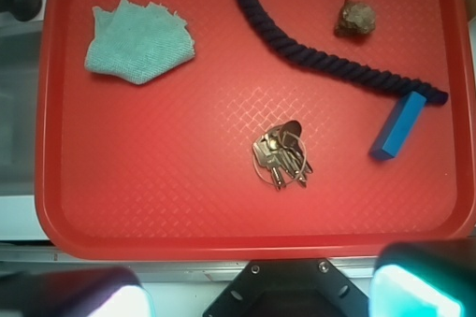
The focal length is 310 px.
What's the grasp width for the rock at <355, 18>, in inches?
It measures about 1.3 in.
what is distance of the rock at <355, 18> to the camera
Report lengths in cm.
Depth: 26.8 cm.
